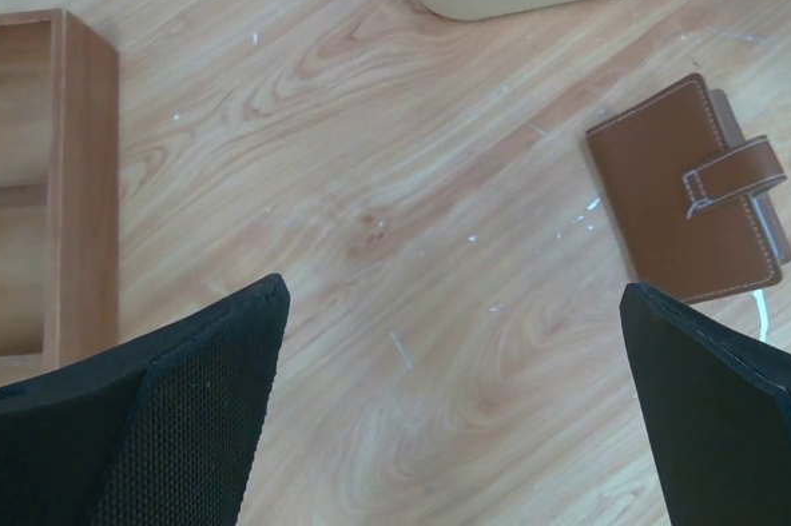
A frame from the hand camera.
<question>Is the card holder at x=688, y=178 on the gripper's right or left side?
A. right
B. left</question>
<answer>A</answer>
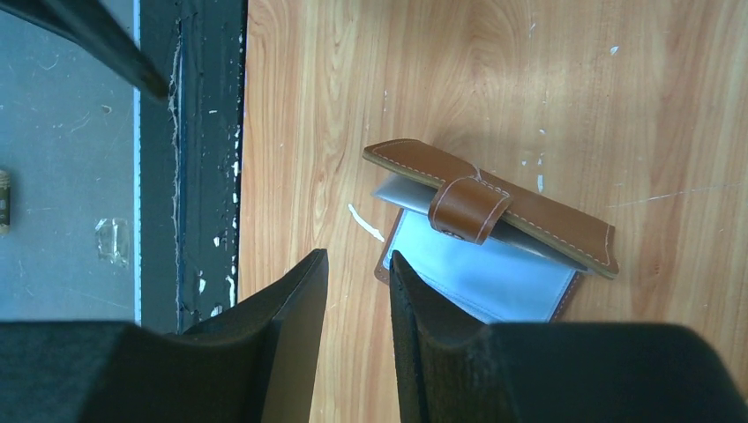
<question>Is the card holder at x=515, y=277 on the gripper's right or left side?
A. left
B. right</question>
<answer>B</answer>
